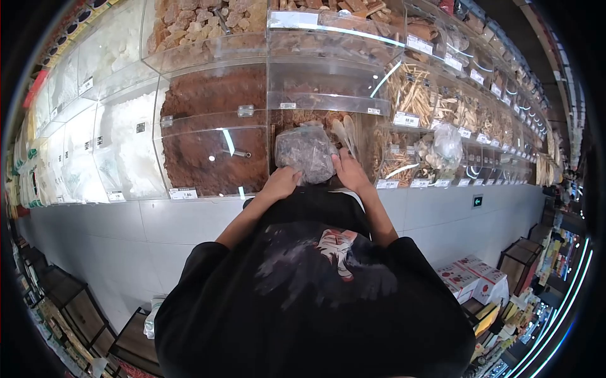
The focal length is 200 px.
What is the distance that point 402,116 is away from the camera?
503 mm

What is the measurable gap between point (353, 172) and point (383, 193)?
1148 mm

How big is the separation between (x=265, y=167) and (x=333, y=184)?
0.769ft

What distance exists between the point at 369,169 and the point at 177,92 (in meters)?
0.723

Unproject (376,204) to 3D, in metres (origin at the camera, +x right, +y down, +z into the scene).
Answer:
(0.190, 0.028, 0.466)

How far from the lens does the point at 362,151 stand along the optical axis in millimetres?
715

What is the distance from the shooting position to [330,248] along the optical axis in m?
0.284

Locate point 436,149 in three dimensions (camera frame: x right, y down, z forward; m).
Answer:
(0.474, -0.156, 0.547)

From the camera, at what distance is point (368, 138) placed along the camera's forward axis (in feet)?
2.299

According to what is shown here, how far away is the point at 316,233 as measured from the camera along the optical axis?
12.71 inches

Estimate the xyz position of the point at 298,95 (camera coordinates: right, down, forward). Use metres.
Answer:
(-0.006, -0.354, 0.639)

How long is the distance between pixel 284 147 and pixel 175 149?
32.9 cm

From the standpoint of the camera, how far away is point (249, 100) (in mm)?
471

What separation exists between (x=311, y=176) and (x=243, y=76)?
0.356 m

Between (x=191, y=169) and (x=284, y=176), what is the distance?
0.937ft

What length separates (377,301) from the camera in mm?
207

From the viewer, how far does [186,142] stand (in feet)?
1.579

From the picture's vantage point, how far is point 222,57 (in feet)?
1.325

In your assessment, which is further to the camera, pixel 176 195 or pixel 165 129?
pixel 176 195
